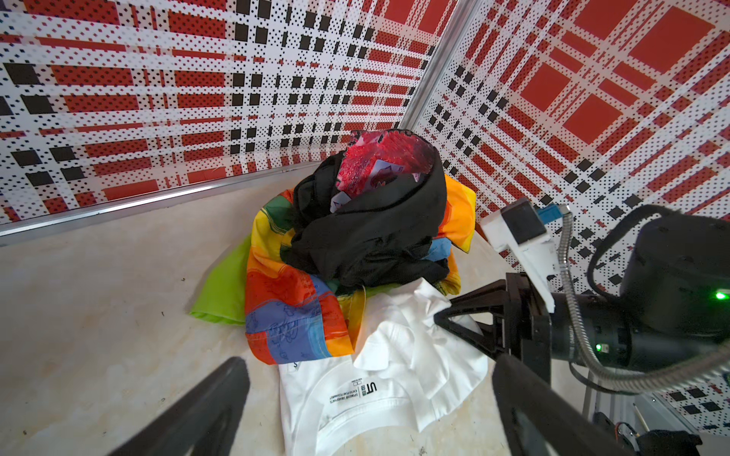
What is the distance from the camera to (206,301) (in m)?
0.339

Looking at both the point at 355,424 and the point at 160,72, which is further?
the point at 160,72

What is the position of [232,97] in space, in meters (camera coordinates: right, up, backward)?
(-0.232, 0.205, -0.436)

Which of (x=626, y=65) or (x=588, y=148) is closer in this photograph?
(x=626, y=65)

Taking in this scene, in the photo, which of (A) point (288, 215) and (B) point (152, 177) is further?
(B) point (152, 177)

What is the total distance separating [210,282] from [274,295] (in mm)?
111

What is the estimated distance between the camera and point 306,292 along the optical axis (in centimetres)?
30.8

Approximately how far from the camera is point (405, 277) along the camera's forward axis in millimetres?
334

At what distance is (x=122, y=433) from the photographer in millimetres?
256

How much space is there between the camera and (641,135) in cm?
48.7

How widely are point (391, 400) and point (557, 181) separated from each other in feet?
1.933

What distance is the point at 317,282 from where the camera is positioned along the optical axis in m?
0.324

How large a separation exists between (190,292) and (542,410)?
41.4 centimetres

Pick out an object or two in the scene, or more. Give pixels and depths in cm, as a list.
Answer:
- black garment (367, 233): 30.2 cm
- rainbow patchwork (284, 315): 28.9 cm

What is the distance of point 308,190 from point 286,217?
5.2 cm

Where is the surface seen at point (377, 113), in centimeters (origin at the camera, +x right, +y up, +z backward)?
(2.5, 29.1, -71.0)

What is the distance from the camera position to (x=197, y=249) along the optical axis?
396 millimetres

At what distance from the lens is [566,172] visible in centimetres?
58.2
